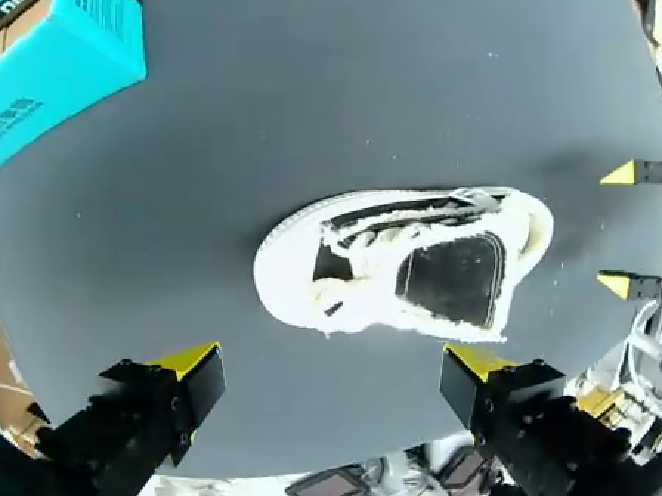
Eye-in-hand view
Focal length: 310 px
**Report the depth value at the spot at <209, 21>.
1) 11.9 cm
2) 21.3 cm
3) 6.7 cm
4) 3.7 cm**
2)

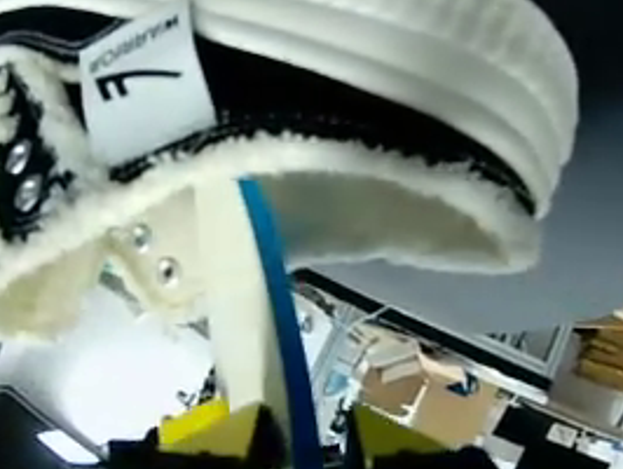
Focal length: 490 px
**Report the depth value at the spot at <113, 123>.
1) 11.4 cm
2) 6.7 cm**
1)

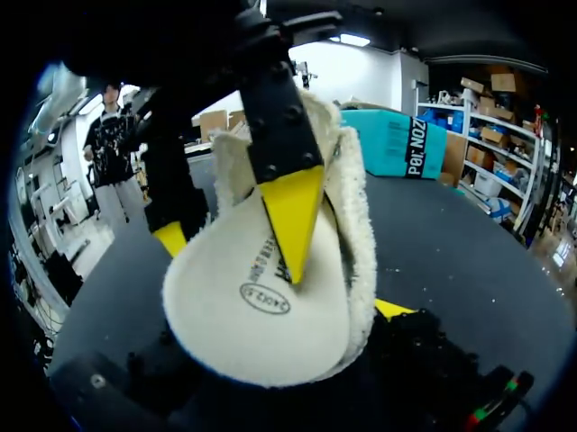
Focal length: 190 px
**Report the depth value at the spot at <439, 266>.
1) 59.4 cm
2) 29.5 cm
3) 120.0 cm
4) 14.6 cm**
4)

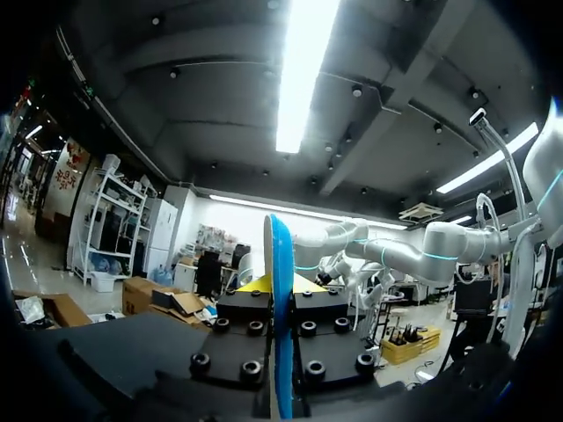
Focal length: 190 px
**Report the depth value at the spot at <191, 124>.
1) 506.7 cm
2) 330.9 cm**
2)

